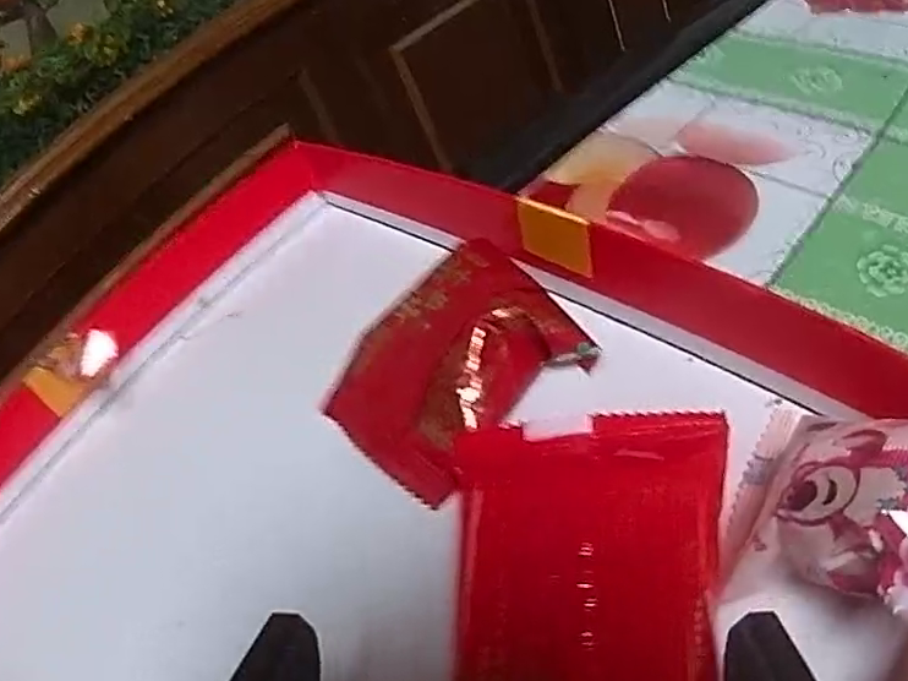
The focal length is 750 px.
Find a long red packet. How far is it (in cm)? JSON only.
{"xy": [592, 665], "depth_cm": 13.3}
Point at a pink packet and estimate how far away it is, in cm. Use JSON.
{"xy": [886, 518], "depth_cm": 11.7}
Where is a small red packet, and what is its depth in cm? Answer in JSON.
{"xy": [446, 371], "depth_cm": 18.5}
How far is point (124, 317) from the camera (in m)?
0.24
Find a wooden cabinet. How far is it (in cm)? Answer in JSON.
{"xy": [409, 53], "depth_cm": 95.3}
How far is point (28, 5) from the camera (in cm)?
62.1
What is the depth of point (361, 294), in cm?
23.8
